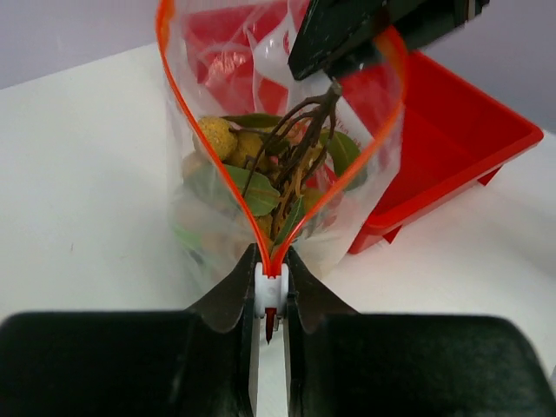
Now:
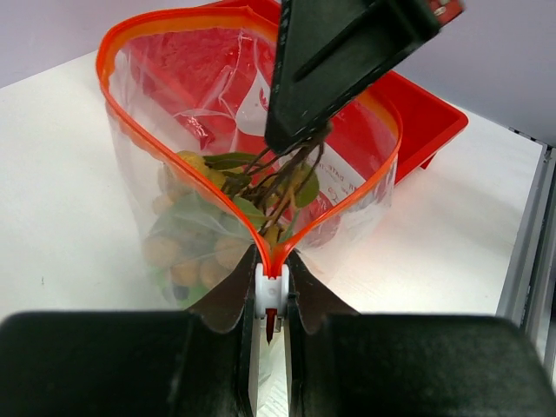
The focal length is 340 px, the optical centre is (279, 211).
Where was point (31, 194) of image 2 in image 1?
[78, 164]
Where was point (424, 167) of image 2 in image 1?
[484, 183]
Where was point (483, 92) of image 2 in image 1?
out of view
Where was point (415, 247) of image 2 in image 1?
[463, 268]
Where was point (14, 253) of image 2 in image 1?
[52, 217]
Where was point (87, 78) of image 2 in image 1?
[147, 64]
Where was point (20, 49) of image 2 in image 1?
[92, 33]
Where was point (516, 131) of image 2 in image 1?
out of view
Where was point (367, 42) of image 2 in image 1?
out of view
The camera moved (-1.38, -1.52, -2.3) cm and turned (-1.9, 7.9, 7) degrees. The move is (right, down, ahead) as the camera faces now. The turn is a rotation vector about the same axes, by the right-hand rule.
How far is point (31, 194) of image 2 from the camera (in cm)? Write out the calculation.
Match in image 1: (78, 164)
Lens distortion: small
With the camera's turn undone = (78, 164) rotated by (1.9, -7.9, -7) degrees = (2, 178)
Disparity in x = 2 - 31 = -29 px
Pixels from centre = 2 - 279 = -277 px
Depth = (focal length · move right - pixels from centre · move ahead) / disparity = (340 · (-1.38) - (-277) · (-2.3)) / (-29) = (-469.2 - 637.1) / (-29) = -1106.3 / (-29) = 38.1 cm
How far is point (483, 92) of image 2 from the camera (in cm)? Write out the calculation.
Match in image 1: out of view, so can't triangulate
Depth by eye ≈ 63.8 cm
